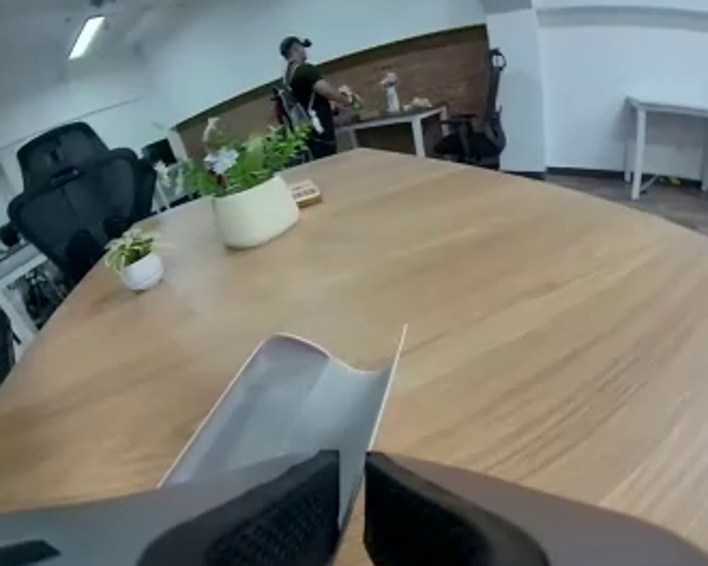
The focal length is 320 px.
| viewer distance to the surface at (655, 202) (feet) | 6.0 |
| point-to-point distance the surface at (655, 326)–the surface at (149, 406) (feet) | 1.1 |
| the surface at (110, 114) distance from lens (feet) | 12.6 |
